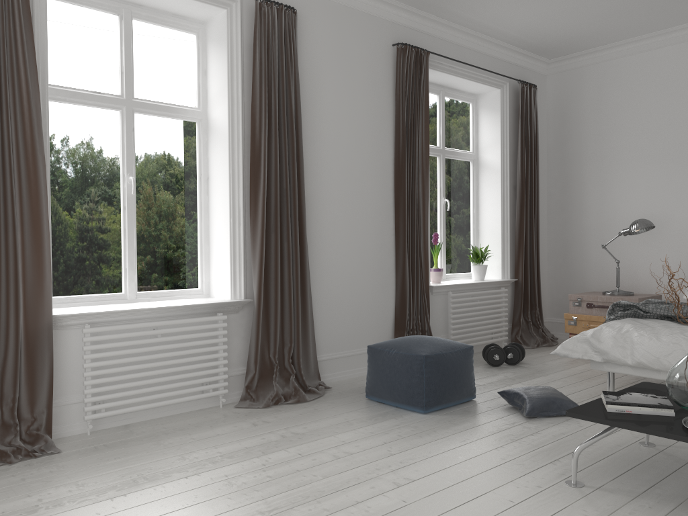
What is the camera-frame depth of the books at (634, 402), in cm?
257.5
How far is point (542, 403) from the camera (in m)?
3.625
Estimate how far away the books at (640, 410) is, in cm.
257.3
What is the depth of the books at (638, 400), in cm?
258.1
